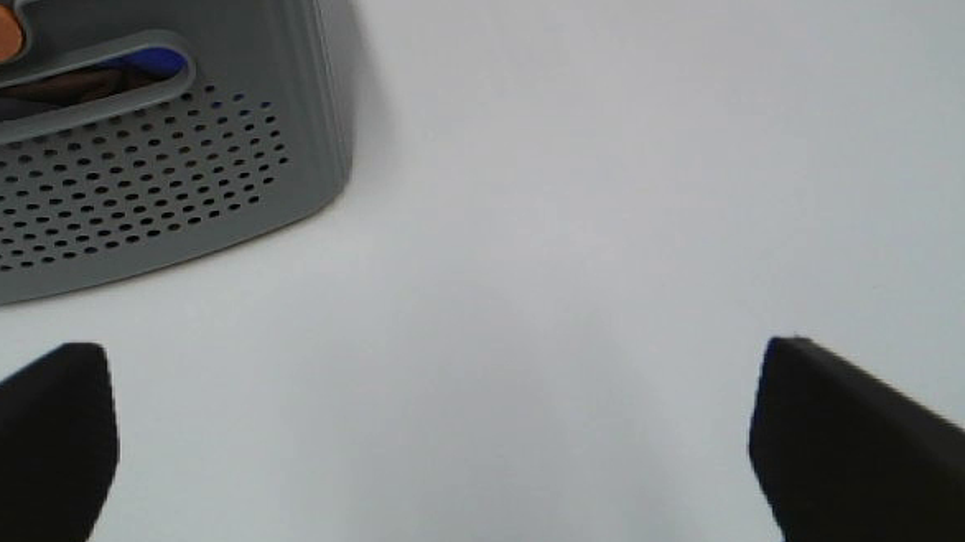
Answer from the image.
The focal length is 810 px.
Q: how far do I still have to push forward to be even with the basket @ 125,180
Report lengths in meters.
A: roughly 0.253 m
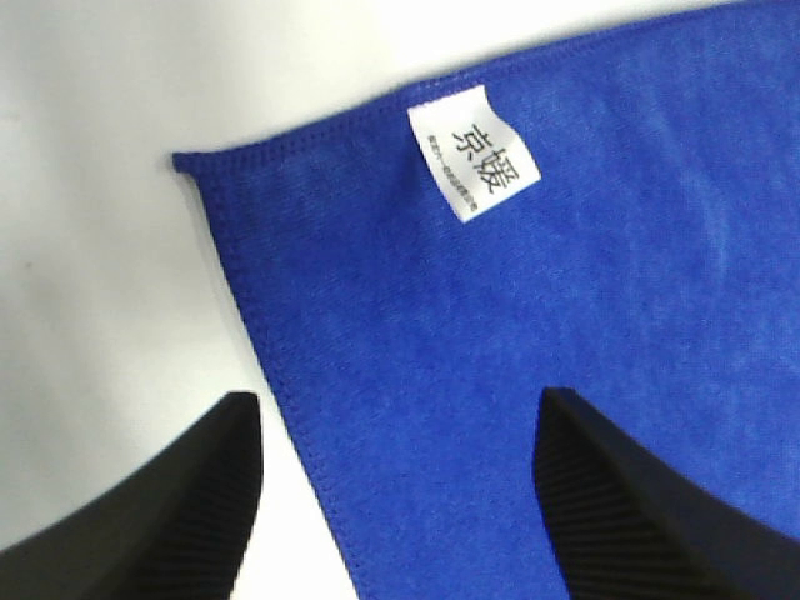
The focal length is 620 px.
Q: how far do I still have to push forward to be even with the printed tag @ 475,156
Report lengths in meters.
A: roughly 0.068 m
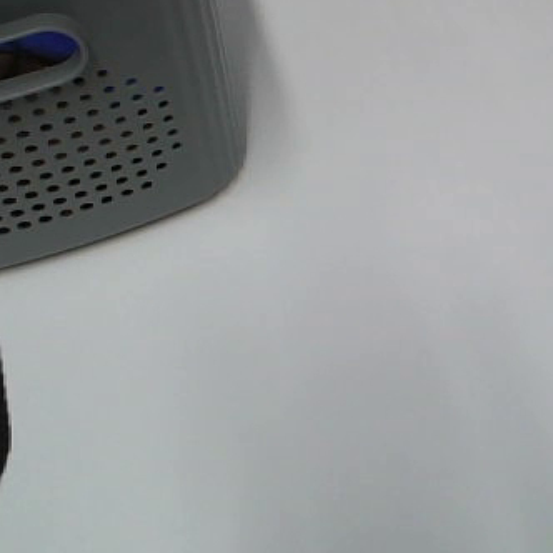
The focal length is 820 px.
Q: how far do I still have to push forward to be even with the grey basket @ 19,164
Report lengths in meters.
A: roughly 0.253 m
